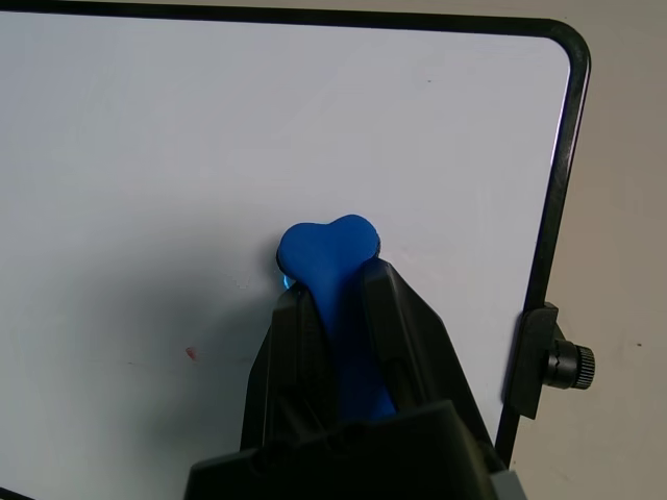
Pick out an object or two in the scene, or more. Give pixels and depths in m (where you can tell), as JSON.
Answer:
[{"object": "black side knob", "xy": [553, 359]}, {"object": "blue eraser", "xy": [328, 250], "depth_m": 0.127}]

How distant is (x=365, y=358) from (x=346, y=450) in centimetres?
5.2

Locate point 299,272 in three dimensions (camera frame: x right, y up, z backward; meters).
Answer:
(-0.009, -0.007, -0.125)

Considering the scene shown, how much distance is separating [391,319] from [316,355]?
0.021m

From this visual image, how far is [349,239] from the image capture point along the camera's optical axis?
12.8cm

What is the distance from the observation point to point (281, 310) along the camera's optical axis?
112 mm

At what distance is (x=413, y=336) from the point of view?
0.093 m

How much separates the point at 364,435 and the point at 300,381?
2.5 centimetres

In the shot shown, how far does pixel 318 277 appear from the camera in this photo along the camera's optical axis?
0.122m

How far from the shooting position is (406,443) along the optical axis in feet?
0.205

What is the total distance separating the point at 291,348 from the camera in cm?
9.7

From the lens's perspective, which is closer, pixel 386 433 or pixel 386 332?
pixel 386 433

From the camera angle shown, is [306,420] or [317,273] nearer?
[306,420]

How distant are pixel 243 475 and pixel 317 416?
0.026 meters

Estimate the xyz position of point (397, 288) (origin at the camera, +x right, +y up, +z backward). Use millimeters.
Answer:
(18, -10, -106)

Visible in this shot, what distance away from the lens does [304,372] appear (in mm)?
92

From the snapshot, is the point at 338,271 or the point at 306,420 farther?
the point at 338,271

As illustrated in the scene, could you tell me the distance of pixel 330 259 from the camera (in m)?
0.125
